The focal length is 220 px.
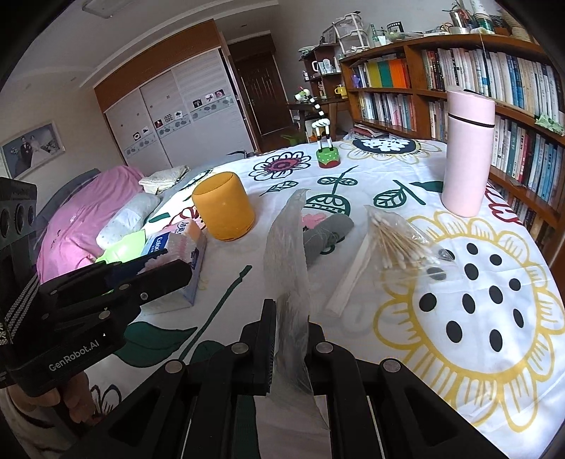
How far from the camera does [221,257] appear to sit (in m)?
0.280

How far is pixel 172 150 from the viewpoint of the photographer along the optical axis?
3071mm

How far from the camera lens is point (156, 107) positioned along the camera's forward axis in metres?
2.544

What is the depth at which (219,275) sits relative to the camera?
0.256m

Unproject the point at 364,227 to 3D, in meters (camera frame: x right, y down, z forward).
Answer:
(0.096, -0.026, 0.249)

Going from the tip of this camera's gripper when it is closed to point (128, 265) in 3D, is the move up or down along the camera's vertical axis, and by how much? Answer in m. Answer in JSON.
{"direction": "up", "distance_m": 0.025}

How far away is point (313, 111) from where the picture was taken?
142.9 cm

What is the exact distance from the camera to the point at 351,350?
0.497 feet

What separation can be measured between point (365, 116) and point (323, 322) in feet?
5.495

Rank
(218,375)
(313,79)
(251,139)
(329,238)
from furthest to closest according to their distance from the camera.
(251,139), (313,79), (329,238), (218,375)

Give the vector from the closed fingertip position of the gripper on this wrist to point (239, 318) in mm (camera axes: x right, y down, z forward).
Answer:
(-45, 32, 73)

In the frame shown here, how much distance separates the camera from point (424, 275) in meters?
0.176

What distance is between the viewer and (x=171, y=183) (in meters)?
2.004

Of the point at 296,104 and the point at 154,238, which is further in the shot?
the point at 296,104

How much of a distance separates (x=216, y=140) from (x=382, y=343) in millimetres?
3680

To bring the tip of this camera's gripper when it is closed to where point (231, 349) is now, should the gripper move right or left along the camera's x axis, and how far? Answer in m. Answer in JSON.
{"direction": "left", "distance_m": 0.021}

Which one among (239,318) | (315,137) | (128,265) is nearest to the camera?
(128,265)

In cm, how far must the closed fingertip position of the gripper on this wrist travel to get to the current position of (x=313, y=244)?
10.3

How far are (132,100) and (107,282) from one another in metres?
4.097

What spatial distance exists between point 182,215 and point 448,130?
19.16 inches

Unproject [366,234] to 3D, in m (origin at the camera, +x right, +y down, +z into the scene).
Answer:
(0.095, -0.017, 0.240)

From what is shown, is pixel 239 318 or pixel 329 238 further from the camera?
pixel 329 238

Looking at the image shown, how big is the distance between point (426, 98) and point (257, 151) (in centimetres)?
285.7

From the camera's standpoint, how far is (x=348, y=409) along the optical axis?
1.87 inches

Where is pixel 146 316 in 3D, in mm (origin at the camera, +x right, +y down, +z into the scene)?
(-181, 89, 235)

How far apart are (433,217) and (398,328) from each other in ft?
0.525
